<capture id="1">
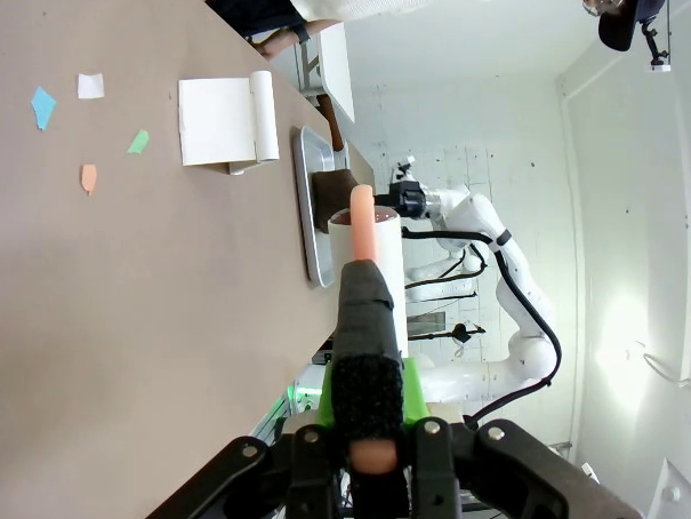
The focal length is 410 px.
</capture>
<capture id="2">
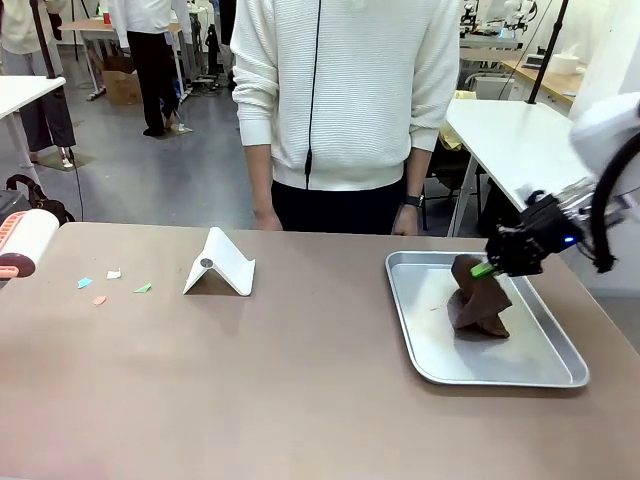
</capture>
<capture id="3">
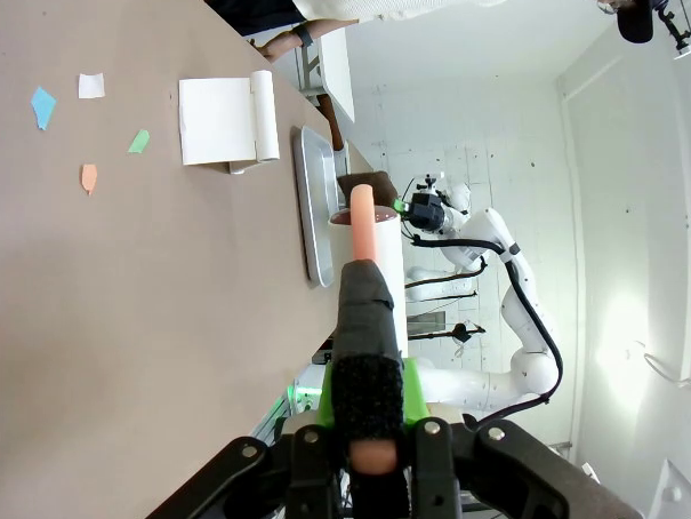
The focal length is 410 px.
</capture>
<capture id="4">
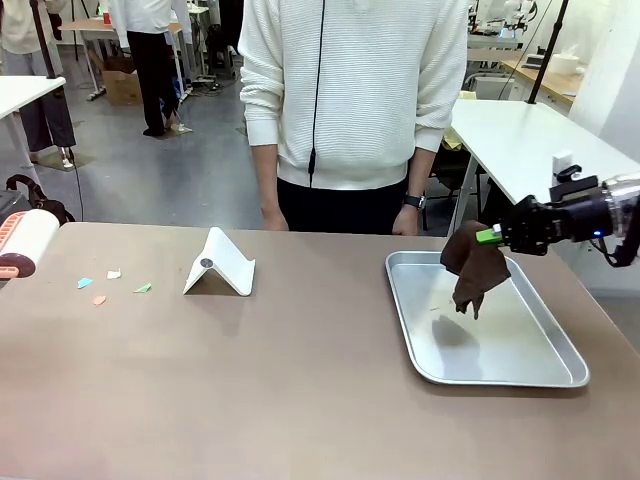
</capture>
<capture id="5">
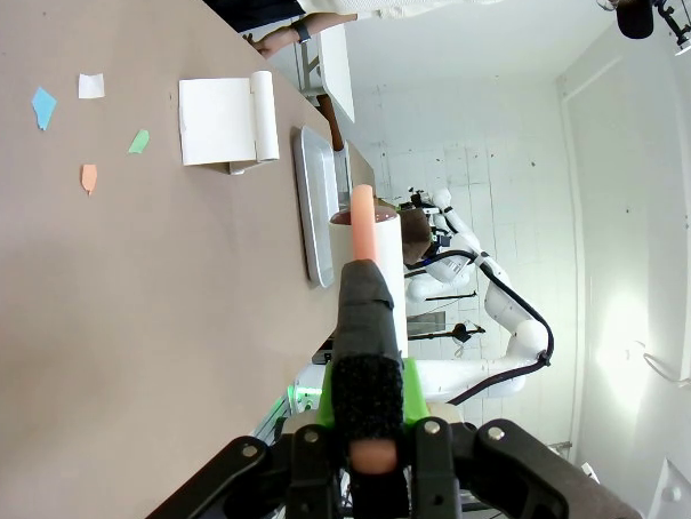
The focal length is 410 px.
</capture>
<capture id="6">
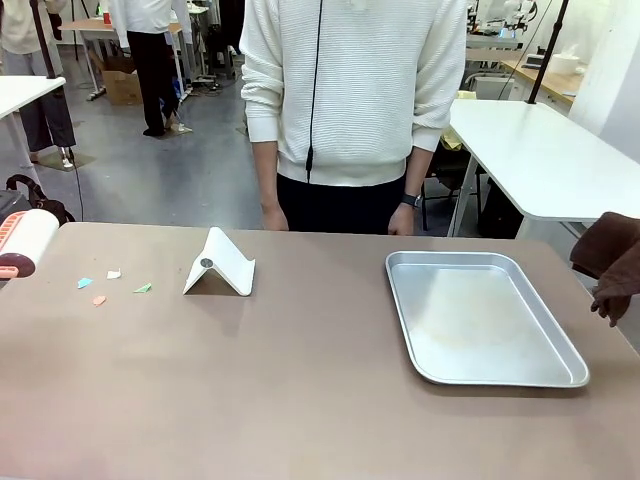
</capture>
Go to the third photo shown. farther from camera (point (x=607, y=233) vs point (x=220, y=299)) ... Point (x=607, y=233)
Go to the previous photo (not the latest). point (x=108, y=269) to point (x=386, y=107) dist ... 4.21 meters
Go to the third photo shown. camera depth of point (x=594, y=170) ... 2.99 meters
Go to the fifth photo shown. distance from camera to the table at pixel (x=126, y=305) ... 0.33 meters
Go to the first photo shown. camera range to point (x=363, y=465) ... 0.10 meters
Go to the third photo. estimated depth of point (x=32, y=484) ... 0.19 meters
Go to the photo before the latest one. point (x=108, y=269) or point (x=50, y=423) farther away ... Point (x=108, y=269)
